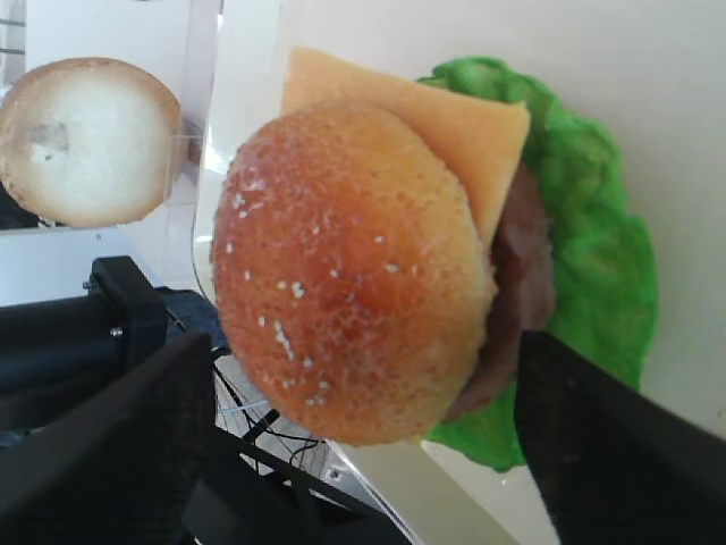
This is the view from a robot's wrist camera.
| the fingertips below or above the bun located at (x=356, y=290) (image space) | below |
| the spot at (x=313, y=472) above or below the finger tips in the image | below |
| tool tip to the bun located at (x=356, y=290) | 0.018 m |
